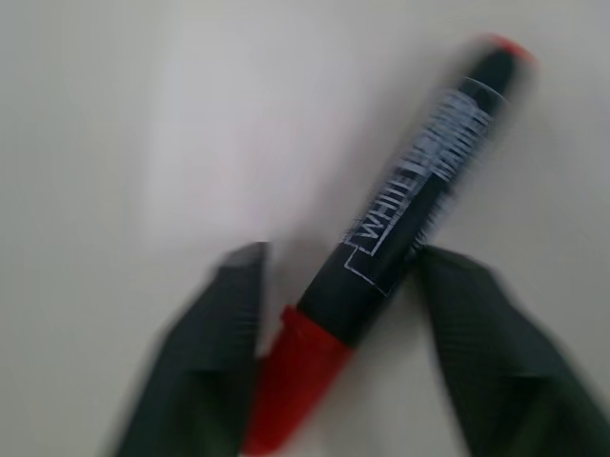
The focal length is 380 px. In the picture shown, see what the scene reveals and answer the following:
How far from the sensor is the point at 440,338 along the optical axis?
7.7 centimetres

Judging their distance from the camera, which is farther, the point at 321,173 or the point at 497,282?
the point at 321,173

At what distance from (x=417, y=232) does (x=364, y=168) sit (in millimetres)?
24

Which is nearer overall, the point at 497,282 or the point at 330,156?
the point at 497,282

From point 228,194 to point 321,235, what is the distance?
28 millimetres

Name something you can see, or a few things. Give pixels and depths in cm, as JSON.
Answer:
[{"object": "red marker", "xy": [399, 228], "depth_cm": 8.8}]

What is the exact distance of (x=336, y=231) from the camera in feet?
0.326

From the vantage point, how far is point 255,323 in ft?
0.244

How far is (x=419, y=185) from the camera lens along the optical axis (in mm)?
88

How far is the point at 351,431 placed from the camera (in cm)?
8.9

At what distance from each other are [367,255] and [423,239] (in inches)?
0.57

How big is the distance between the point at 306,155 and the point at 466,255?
4.9cm

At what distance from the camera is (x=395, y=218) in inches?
3.47

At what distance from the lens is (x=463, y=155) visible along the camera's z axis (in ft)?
0.295

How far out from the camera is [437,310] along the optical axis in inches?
3.07

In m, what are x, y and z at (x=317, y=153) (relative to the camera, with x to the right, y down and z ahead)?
(0.005, -0.021, 0.105)

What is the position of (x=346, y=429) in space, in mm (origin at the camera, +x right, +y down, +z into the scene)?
(11, 48, 89)
